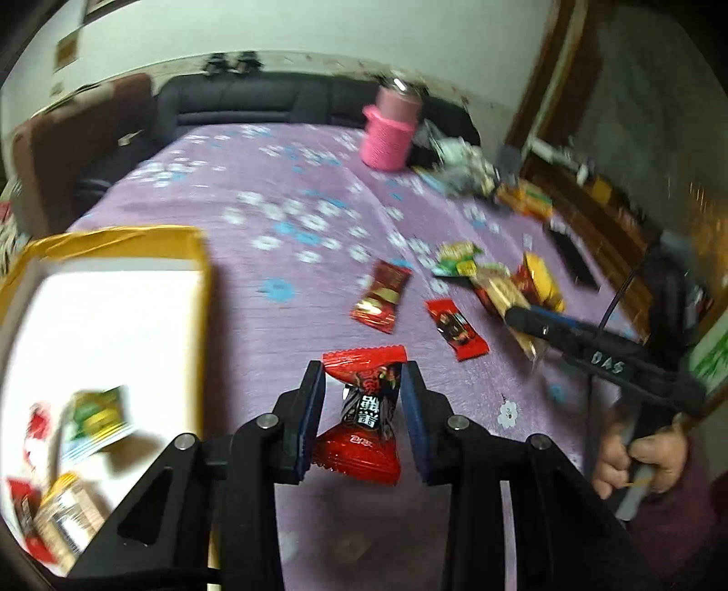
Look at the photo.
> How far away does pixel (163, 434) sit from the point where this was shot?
About 4.9 inches.
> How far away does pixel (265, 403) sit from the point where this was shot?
About 6.4 inches.
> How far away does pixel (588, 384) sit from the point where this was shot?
About 9.0 inches.
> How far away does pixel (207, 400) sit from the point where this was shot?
About 5.9 inches.
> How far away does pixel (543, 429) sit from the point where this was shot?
About 7.2 inches.
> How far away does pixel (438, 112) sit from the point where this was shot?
About 47.7 inches.
